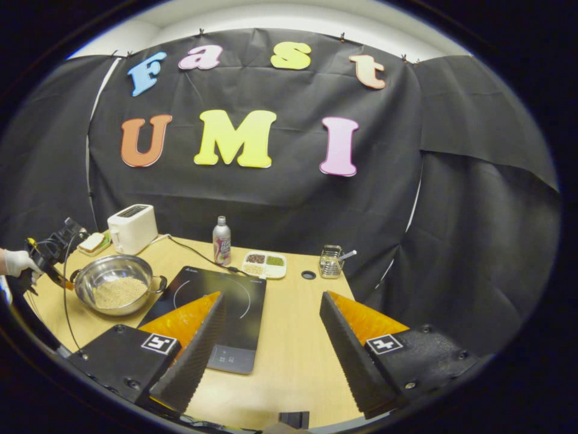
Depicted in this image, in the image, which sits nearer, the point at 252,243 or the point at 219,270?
the point at 219,270

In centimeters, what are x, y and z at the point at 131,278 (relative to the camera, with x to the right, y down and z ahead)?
(-49.0, 21.9, 42.9)

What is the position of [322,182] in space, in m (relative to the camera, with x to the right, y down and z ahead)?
(0.152, -0.177, 0.854)

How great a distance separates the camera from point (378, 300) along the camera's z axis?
1.041 meters

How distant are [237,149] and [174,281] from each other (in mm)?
666

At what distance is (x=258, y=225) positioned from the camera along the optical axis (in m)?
0.913

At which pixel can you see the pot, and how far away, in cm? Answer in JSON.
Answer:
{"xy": [118, 291], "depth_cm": 35.7}

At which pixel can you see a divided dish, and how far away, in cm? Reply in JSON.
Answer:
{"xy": [265, 264], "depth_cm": 69.6}

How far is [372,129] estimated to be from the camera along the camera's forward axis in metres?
0.768

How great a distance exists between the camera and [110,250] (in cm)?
56.8

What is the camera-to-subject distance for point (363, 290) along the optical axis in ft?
3.468

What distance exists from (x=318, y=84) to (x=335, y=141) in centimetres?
35.0

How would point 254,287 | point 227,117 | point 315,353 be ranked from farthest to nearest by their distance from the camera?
point 227,117 > point 254,287 > point 315,353

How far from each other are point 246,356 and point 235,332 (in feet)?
0.252

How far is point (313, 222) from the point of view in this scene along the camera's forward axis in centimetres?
91.3

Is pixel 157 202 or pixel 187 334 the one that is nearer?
pixel 187 334

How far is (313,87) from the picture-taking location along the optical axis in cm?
71.8

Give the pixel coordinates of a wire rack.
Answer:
(331,260)

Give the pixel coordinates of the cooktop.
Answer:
(221, 307)

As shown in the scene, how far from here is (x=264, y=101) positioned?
2.446 ft

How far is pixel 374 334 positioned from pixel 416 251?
0.974 m
